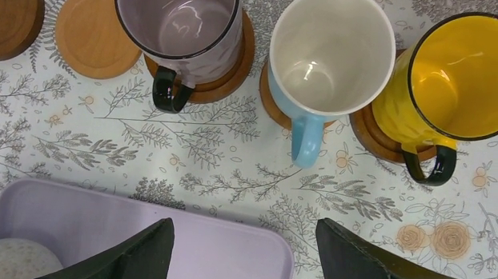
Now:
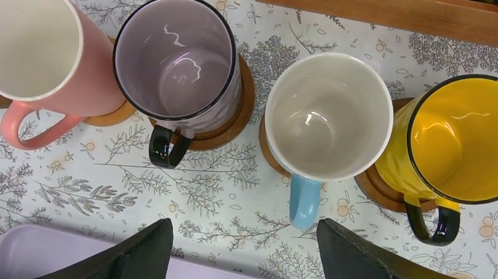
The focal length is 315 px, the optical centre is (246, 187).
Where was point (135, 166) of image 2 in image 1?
[135, 120]
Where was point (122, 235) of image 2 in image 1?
[124, 189]
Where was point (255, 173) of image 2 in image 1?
[255, 126]
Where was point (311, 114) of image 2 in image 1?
[311, 64]
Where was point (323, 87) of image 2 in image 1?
[325, 30]
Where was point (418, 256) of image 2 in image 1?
[413, 205]
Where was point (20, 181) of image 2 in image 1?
[18, 135]
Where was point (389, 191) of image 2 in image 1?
[387, 141]
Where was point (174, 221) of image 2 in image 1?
[176, 174]
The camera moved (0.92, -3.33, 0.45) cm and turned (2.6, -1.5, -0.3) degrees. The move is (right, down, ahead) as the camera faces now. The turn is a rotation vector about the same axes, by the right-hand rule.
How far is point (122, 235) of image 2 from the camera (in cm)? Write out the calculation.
Same point in image 1: (124, 189)
Lens distortion: small
With the camera's turn undone = (124, 189) rotated by (-2.6, 1.5, 0.3) degrees = (133, 203)
Parallax in y = 203 − 235 = -32 px
Pixels from centre = 203 − 187 = 16 px
Depth = (focal length × move down − pixels from centre × move ahead) / parallax = (315 × (-3.33) − 16 × 0.45) / (-32) = (-1048.95 − 7.2) / (-32) = -1056.15 / (-32) = 33.0 cm
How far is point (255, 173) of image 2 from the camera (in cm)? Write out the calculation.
Same point in image 1: (255, 126)
Lens distortion: small
With the camera's turn undone = (255, 126) rotated by (-2.6, 1.5, 0.3) degrees = (263, 141)
Parallax in y = 141 − 173 = -32 px
Pixels from centre = 141 − 187 = -46 px
Depth = (focal length × move down − pixels from centre × move ahead) / parallax = (315 × (-3.33) − (-46) × 0.45) / (-32) = (-1048.95 − (-20.7)) / (-32) = -1028.25 / (-32) = 32.1 cm
